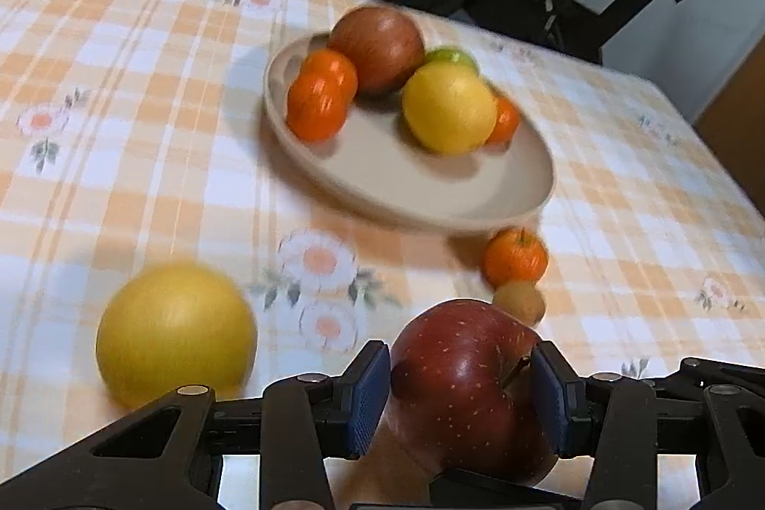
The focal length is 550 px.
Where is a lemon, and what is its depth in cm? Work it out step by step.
Location: (449, 108)
Edge pixels: (415, 72), (482, 146)
Size in the image = sqrt((482 - 415)^2 + (146 - 72)^2) = 100 px
Actual size: about 6.2 cm
Depth = focal length * actual size / size in the image = 550 * 6.2 / 100 = 34.1 cm
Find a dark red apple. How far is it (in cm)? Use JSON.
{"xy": [461, 380], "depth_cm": 14.6}
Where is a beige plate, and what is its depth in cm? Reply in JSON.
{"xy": [411, 184], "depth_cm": 32.0}
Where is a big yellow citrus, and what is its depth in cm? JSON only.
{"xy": [176, 340], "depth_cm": 14.8}
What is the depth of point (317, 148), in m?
0.30
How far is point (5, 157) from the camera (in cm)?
20.3
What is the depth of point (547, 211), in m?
0.37
